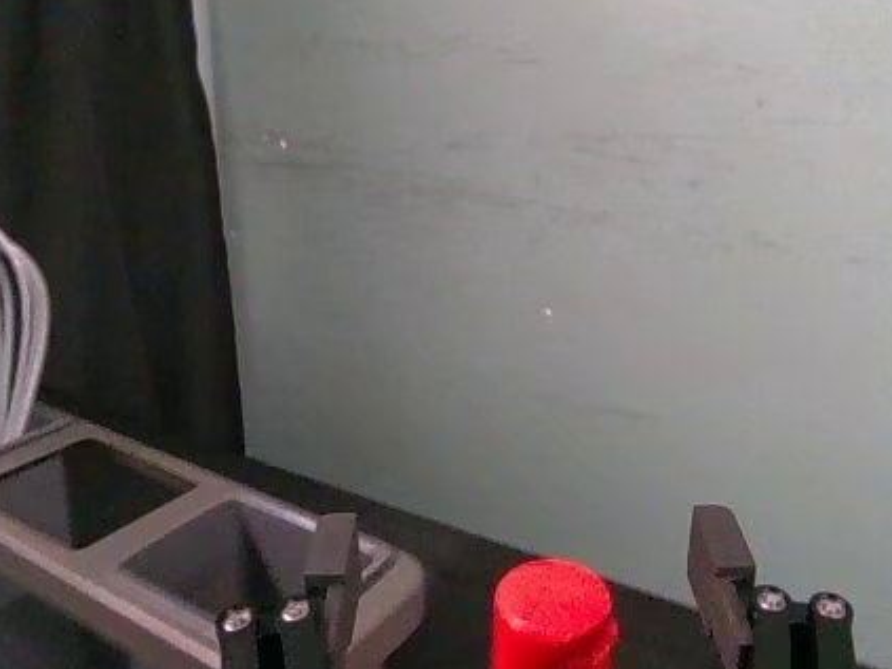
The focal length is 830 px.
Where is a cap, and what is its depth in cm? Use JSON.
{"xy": [553, 632], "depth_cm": 19.5}
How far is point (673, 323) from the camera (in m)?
0.74
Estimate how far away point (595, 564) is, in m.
0.84
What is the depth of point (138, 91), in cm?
89.7
